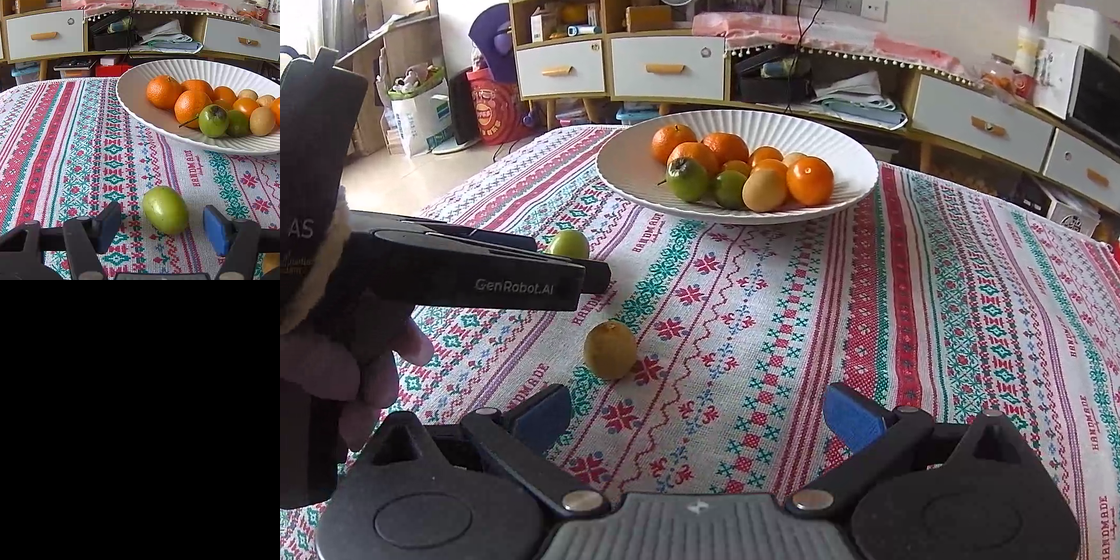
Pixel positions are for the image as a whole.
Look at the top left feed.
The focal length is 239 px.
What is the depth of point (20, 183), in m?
0.15
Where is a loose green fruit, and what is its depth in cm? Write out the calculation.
Position in the image: (165, 210)
Edges: (151, 188), (181, 232)
Apparent size = √((181 - 151)² + (232 - 188)²) = 53 px
True size ≈ 2.9 cm
Depth = focal length · true size / apparent size = 239 · 2.9 / 53 = 13.1 cm
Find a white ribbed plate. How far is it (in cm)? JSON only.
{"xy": [137, 94], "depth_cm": 20.7}
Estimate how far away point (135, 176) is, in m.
0.17
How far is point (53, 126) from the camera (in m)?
0.21
